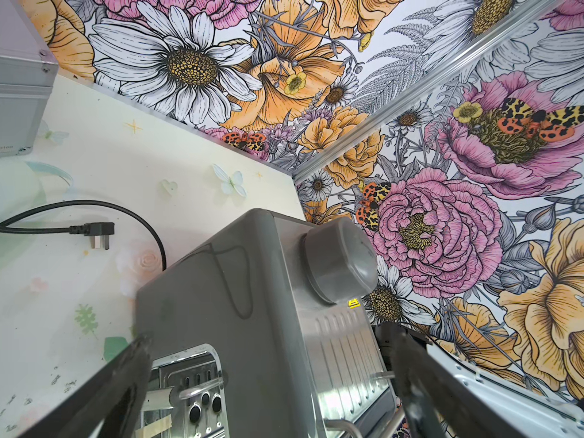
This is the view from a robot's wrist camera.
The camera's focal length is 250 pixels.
sideways alignment to the grey domed knob - Right: 5.6 centimeters
forward gripper travel left to the grey domed knob - 12.0 centimeters
